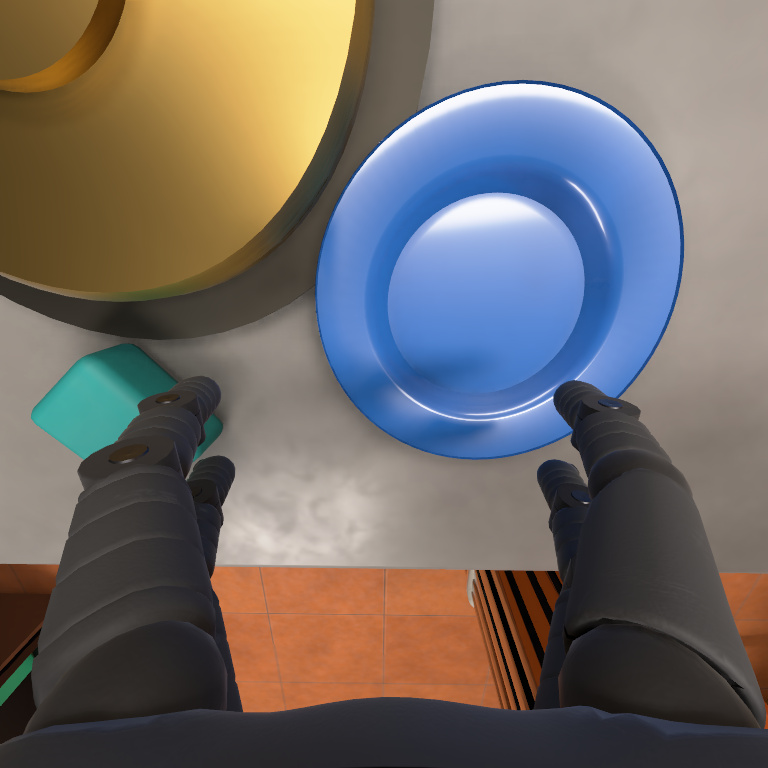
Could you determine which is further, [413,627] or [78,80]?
[413,627]

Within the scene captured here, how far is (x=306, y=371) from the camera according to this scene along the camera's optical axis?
0.21 metres

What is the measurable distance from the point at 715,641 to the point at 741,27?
0.829 ft

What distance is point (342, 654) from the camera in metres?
1.76

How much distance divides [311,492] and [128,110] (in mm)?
226

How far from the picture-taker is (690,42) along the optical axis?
0.481ft

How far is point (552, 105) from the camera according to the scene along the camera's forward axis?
0.455ft

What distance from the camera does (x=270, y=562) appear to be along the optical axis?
10.58 inches

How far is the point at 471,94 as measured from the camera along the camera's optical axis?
0.14 metres

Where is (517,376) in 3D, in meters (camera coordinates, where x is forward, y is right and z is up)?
(0.201, 0.084, 0.005)

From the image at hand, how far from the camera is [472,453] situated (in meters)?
0.20

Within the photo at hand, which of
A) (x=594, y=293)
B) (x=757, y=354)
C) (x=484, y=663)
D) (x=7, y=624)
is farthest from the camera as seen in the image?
(x=484, y=663)

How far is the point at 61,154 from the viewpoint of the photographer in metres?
0.13

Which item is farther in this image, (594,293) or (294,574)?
(294,574)

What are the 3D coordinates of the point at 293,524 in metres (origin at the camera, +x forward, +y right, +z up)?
(0.253, -0.072, -0.112)

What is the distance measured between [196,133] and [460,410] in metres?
0.18

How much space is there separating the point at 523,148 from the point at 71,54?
17.5 cm

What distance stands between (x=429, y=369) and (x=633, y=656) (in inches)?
6.65

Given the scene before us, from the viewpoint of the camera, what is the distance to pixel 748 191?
16.8 cm

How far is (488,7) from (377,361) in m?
0.17

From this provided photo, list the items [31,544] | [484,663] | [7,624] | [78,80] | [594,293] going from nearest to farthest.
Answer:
[78,80] < [594,293] < [31,544] < [7,624] < [484,663]

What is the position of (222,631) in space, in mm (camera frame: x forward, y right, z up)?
(77, -39, -60)

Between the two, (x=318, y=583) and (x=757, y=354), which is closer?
(x=757, y=354)
